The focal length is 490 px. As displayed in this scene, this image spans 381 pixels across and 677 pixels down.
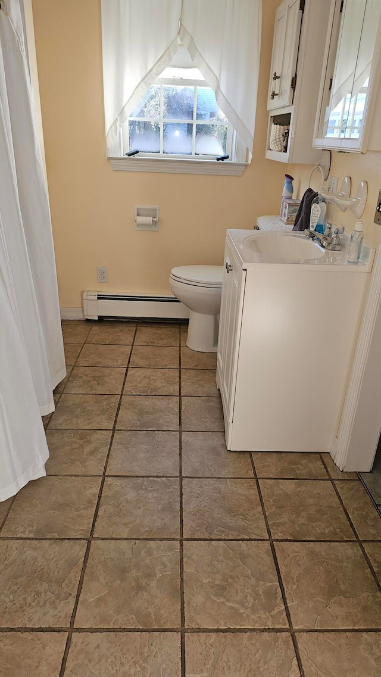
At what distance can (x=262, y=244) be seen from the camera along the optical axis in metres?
2.27

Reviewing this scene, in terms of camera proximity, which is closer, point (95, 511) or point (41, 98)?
point (95, 511)

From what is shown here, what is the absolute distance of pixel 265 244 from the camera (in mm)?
2271

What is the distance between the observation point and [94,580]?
1.50 meters

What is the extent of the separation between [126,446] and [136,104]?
205 centimetres

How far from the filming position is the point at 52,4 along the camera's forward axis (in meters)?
2.81

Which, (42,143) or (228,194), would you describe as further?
(228,194)

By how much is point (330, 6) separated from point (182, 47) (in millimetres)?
1141

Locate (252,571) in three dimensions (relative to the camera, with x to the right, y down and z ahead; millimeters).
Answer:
(196, 737, 1542)

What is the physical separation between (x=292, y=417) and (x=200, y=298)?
3.40 ft

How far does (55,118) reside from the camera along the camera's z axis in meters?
3.03

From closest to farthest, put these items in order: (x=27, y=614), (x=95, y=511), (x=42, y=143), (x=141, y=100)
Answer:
(x=27, y=614) → (x=95, y=511) → (x=42, y=143) → (x=141, y=100)

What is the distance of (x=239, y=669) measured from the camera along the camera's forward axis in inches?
49.8

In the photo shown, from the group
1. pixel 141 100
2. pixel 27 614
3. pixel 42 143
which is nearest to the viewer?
pixel 27 614

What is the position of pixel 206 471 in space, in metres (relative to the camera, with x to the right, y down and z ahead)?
(0.07, 0.54, 2.00)

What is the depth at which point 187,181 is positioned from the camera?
3.20 metres

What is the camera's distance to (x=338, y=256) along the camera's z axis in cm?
194

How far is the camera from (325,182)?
240 cm

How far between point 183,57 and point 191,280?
141 centimetres

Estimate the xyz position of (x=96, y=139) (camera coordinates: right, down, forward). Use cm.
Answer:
(-59, -126, 308)

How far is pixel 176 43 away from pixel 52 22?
2.40 feet

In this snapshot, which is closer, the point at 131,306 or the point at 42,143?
the point at 42,143

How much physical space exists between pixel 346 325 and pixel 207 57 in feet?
6.32
